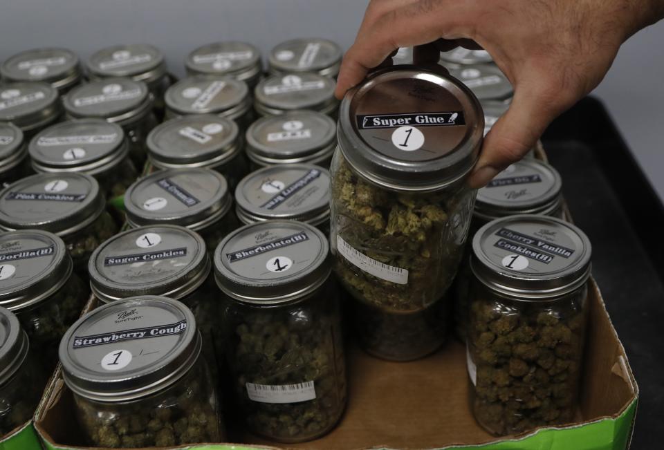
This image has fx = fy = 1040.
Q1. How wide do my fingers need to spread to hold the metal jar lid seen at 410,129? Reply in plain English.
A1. Looks like 94 mm.

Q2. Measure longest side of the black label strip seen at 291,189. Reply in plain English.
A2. Best guess, 57 mm.

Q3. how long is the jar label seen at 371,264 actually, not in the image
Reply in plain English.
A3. It's about 54 mm long.

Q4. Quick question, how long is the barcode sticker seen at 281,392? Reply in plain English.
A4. Maybe 51 mm.

